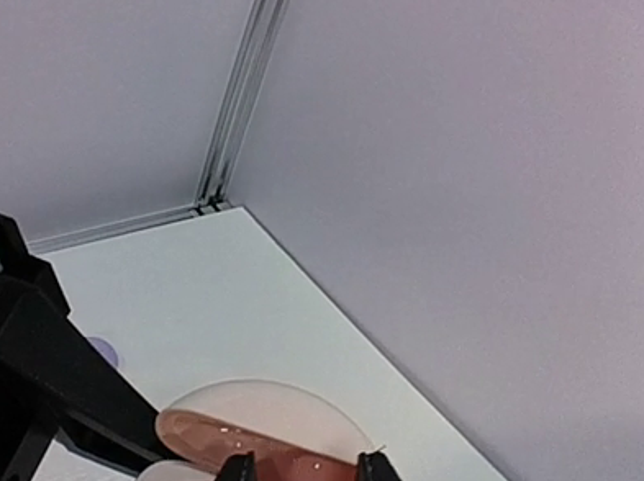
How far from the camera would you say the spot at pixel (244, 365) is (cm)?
60.3
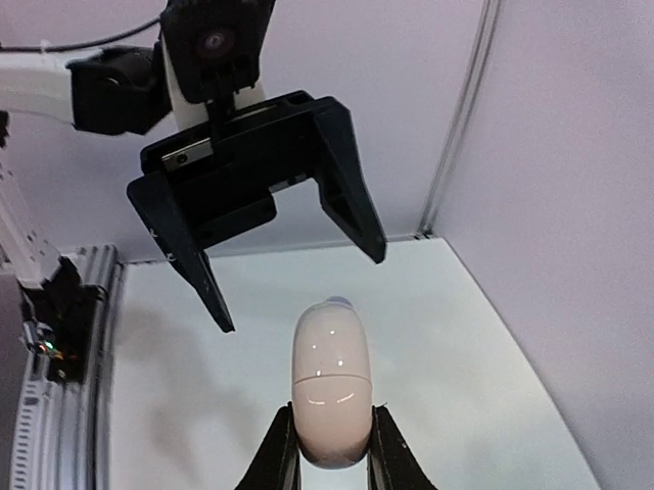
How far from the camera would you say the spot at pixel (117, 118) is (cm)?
21.1
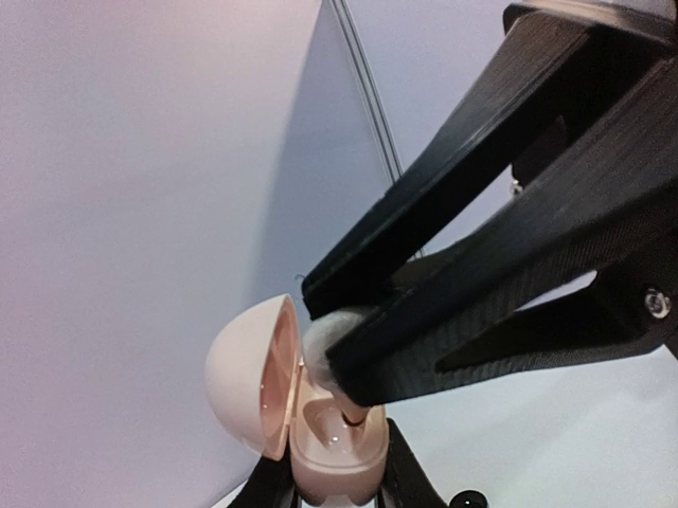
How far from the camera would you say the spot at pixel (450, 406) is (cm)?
56.4
